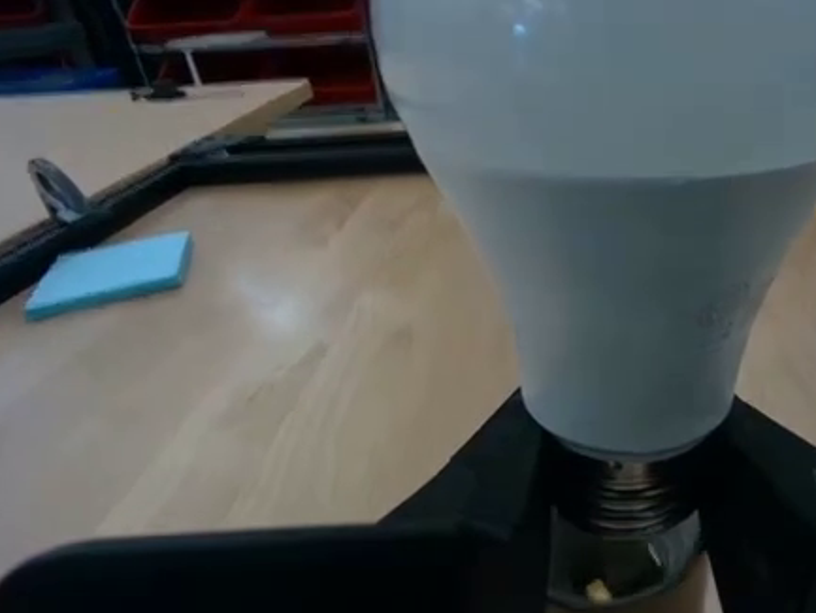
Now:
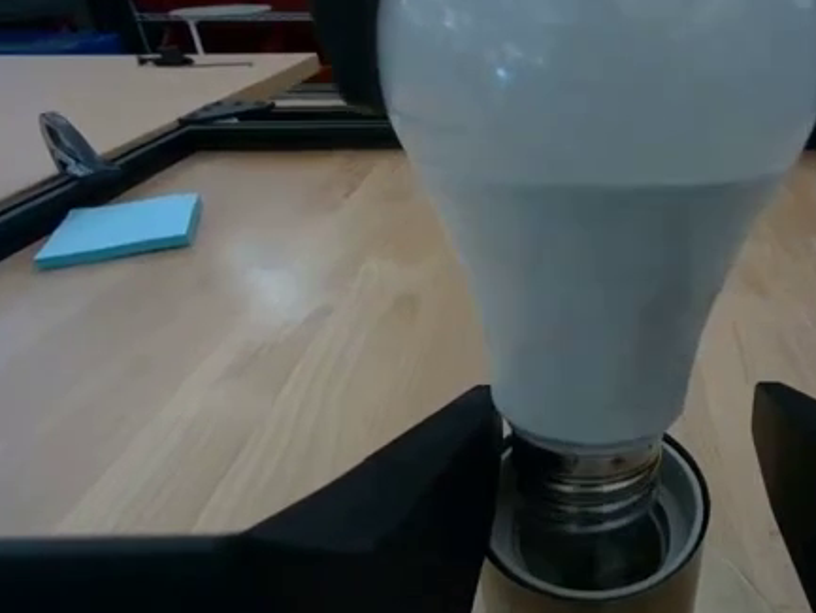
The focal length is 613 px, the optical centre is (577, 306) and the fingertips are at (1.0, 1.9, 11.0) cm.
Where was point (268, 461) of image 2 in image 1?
[261, 509]
